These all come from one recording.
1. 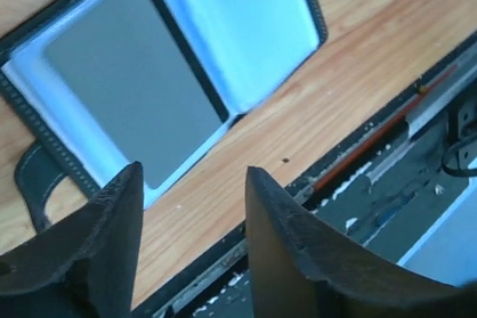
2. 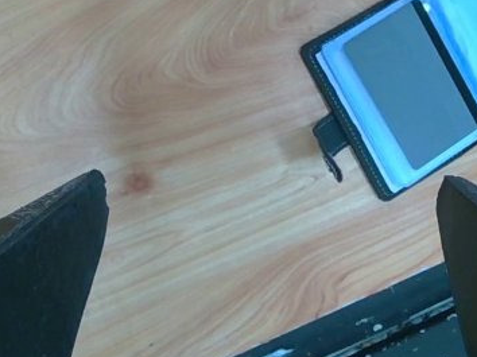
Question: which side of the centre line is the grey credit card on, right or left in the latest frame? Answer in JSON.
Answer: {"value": "right"}

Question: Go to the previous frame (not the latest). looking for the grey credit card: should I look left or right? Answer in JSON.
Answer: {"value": "left"}

